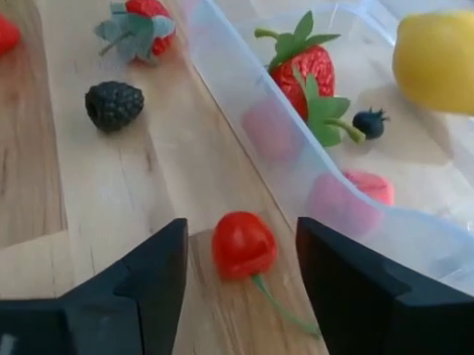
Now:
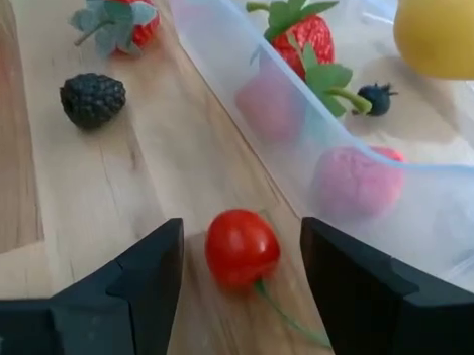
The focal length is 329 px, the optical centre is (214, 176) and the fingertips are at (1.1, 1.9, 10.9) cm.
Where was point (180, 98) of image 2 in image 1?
[192, 106]
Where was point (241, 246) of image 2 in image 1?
[242, 244]
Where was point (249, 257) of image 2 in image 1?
[249, 253]
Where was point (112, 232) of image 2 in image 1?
[128, 226]
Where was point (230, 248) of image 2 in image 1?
[233, 245]
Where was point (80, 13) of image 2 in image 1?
[105, 24]
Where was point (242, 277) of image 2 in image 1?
[242, 271]
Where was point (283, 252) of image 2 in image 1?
[279, 250]
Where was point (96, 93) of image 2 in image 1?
[118, 100]
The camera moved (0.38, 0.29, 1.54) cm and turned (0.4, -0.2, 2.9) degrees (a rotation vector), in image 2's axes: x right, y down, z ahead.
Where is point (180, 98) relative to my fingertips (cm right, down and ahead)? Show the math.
In image 1: (192, 106)
Lens distortion: small
Corrected for the turn = (192, 106) rotated by (-0.4, 0.2, -2.9) degrees = (190, 110)
Shift in y = 110 − 98 = 12 px
Pixels from centre = 110 − 176 = -66 px
Depth = (focal length × move down − pixels from centre × move ahead) ÷ shift = (329 × 0.29 − (-66) × 1.54) ÷ 12 = (95.41 − (-101.64)) ÷ 12 = 197.05 ÷ 12 = 16.4 cm
Right of the camera = (x − centre x) × depth ÷ focal length = (180 − 214) × 16.4 ÷ 329 = -1.7 cm
Down from the camera = (y − centre y) × depth ÷ focal length = (98 − 176) × 16.4 ÷ 329 = -3.9 cm
From the fingertips = (right, down, depth) − fingertips = (-1.7, -3.9, 16.4) − (1.1, 1.9, 10.9) = (-2.8, -5.8, 5.5) cm
Is that point where the fingertips would close? no
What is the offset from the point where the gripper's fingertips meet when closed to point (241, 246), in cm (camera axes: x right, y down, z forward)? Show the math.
In image 1: (242, 244)
Lens distortion: small
Corrected for the turn = (242, 244) rotated by (-0.4, 0.2, -2.9) degrees = (247, 245)
Shift in x = 247 − 241 = 6 px, too small to triangulate
Estimated depth ≈ 10.1 cm
Right of the camera = (x − centre x) × depth ÷ focal length = (241 − 214) × 10.1 ÷ 329 = 0.8 cm
Down from the camera = (y − centre y) × depth ÷ focal length = (246 − 176) × 10.1 ÷ 329 = 2.1 cm
From the fingertips = (right, down, depth) − fingertips = (0.8, 2.1, 10.1) − (1.1, 1.9, 10.9) = (-0.3, 0.2, -0.8) cm
Is that point where the fingertips would close? yes
